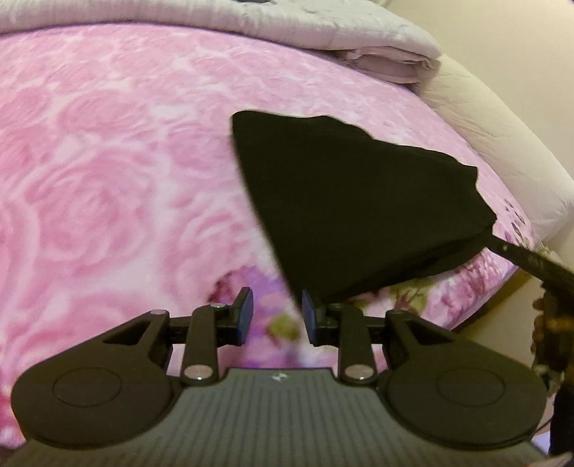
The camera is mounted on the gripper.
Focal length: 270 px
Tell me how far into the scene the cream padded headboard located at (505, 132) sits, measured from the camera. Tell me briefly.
74.5cm or so.

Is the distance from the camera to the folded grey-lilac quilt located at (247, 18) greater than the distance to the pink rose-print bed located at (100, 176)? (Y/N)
Y

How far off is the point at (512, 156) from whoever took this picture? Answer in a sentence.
I'd estimate 75.0cm.

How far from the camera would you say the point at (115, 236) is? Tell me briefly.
Looks like 16.8cm.

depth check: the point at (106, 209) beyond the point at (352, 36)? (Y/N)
N

